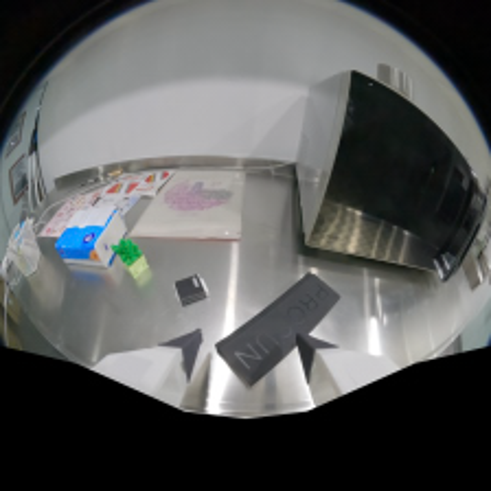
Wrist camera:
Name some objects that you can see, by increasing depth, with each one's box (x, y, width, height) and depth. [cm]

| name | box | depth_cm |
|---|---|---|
| green toy plant | [112, 239, 37, 39] | 23.9 |
| small black square | [175, 274, 33, 33] | 24.4 |
| blue and white box | [55, 206, 72, 61] | 24.4 |

